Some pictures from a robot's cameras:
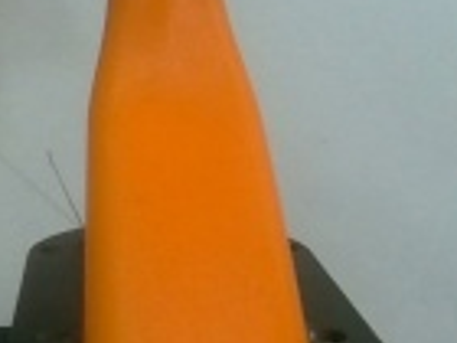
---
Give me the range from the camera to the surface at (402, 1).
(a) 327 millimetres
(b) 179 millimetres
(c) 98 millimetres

a

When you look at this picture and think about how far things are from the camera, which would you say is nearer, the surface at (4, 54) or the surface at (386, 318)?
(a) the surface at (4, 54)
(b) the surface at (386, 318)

b

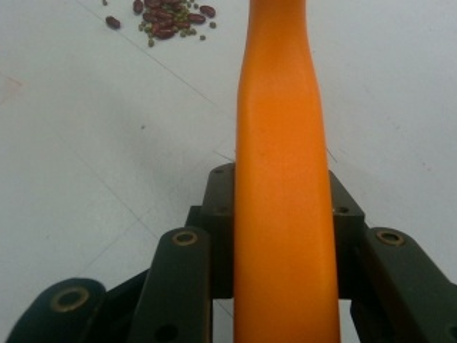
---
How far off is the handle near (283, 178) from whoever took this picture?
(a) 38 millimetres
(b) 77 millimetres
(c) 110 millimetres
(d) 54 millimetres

b

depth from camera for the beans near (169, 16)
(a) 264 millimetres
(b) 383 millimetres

a

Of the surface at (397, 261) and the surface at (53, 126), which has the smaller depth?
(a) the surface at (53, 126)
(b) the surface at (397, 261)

b

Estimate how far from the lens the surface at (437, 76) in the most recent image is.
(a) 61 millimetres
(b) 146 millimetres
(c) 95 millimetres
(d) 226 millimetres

d

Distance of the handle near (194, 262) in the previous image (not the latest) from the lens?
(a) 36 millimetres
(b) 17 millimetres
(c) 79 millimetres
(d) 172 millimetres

c

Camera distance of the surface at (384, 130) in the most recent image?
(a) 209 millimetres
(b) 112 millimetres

a

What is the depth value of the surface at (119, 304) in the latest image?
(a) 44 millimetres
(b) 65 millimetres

b

